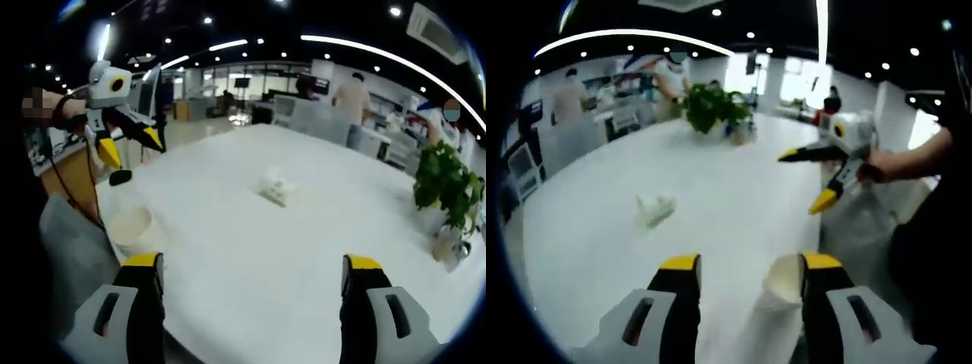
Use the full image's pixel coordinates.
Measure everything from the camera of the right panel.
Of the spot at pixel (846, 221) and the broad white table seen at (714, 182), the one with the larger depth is the broad white table seen at (714, 182).
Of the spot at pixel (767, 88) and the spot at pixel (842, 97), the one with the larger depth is the spot at pixel (767, 88).
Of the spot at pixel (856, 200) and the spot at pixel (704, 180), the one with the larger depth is the spot at pixel (704, 180).
